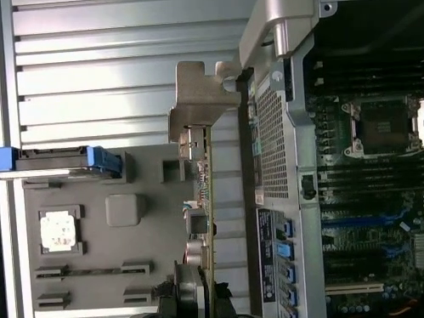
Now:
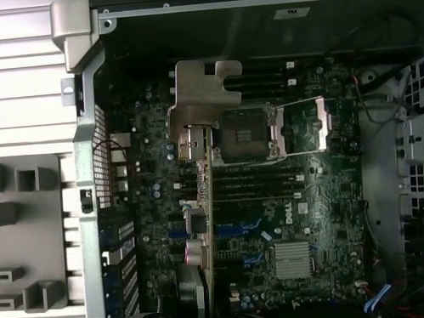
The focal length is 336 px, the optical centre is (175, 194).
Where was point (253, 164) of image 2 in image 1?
[393, 155]
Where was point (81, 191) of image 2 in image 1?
[304, 177]
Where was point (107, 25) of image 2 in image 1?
[327, 8]
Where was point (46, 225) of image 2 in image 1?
[175, 219]
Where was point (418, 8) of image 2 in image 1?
out of view
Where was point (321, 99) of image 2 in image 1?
out of view
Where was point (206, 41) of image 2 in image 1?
[373, 30]
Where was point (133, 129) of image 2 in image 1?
hidden
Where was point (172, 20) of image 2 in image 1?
[379, 6]
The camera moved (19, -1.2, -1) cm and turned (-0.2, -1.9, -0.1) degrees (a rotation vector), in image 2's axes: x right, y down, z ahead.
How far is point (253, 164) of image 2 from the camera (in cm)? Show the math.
In image 1: (393, 155)
Lens distortion: small
Corrected for the turn = (393, 155) rotated by (0.2, 1.9, 0.1) degrees = (409, 153)
Shift in x = 409 − 253 = 156 px
Pixels from centre = 409 − 175 = 234 px
Depth = (focal length × move right − pixels from centre × move ahead) ÷ shift = (336 × 19 − 234 × (-1)) ÷ 156 = (6384 − (-234)) ÷ 156 = 6618 ÷ 156 = 42.4 cm
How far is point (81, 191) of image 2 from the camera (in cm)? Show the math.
In image 1: (304, 177)
Lens distortion: small
Corrected for the turn = (304, 177) rotated by (0.2, 1.9, 0.1) degrees = (317, 176)
Shift in x = 317 − 81 = 236 px
Pixels from centre = 317 − 175 = 142 px
Depth = (focal length × move right − pixels from centre × move ahead) ÷ shift = (336 × 19 − 142 × (-1)) ÷ 236 = (6384 − (-142)) ÷ 236 = 6526 ÷ 236 = 27.7 cm
